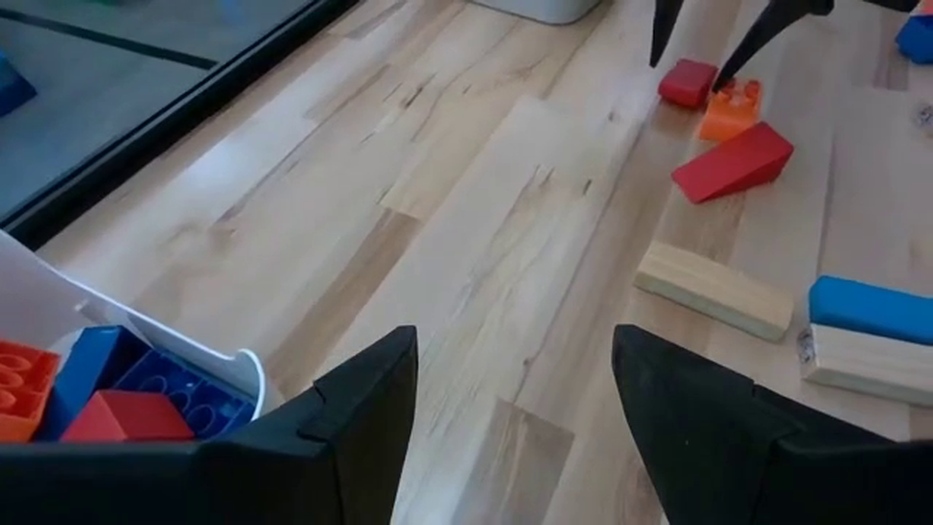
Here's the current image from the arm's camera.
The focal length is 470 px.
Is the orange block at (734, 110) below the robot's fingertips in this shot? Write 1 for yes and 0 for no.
0

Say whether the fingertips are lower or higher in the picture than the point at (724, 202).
lower

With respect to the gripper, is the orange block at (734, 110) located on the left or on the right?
right

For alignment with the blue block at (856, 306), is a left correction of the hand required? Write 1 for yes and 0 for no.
0

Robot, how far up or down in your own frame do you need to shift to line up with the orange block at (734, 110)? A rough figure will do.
up by 2 in

